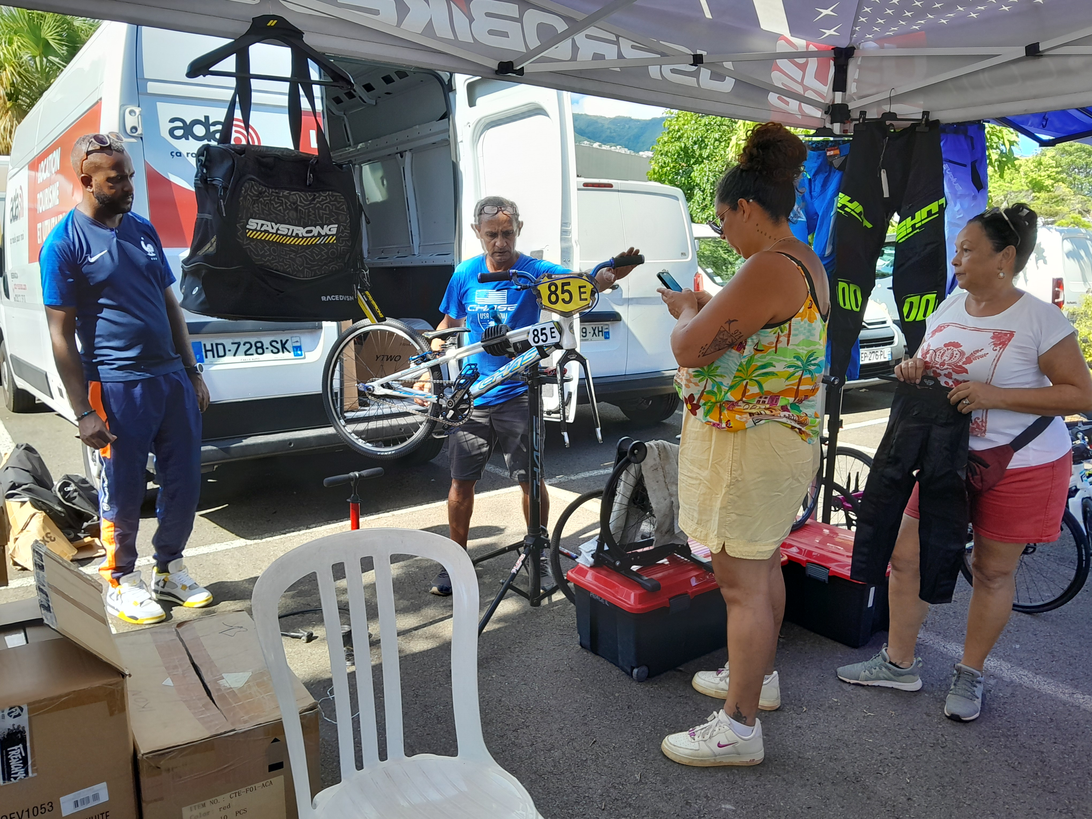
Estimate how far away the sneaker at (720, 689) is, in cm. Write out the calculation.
Edge pixels: (692, 679), (780, 695)
Physical span parallel to the image plane ≈ 29.4 cm
Span in pixels = √((780 − 692)² + (695 − 679)²) = 89 px
Focal length ≈ 820 px
Distance = focal length × physical span ÷ span in pixels = 820 × 29.4 ÷ 89 = 270.9 cm
